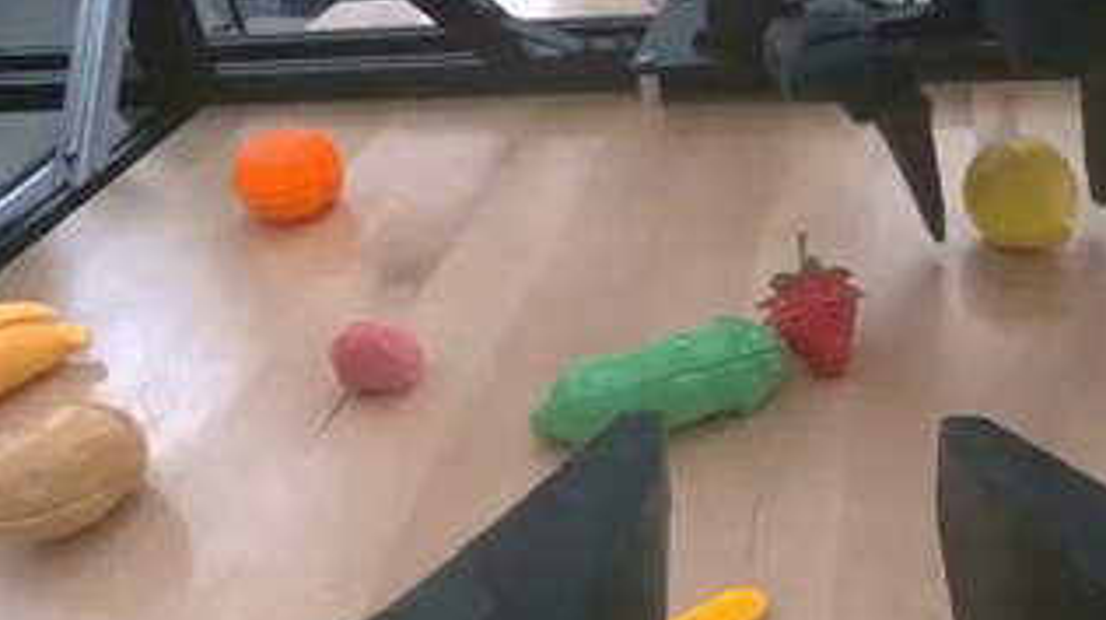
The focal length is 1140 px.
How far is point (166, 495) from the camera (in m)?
0.403
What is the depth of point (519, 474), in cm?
39.2
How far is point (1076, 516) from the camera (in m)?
0.083
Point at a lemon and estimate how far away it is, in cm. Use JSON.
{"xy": [1020, 197], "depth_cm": 45.7}
